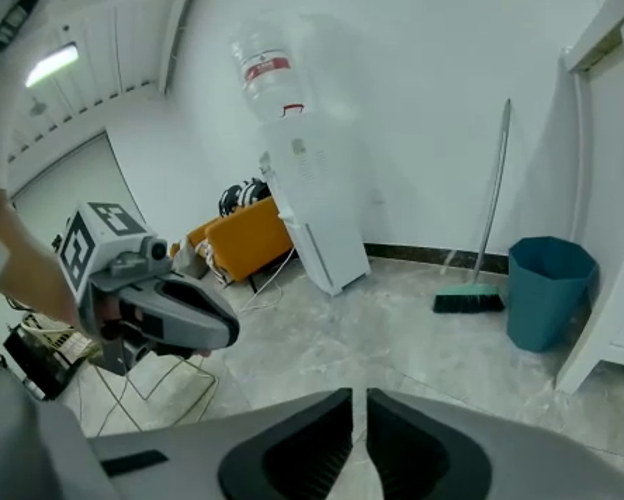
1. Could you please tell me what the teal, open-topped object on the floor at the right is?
It is a plastic waste bin.
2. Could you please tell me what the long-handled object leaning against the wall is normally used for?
Sweeping the floor
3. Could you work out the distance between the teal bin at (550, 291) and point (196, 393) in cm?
136.4 cm
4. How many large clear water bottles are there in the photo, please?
Just one
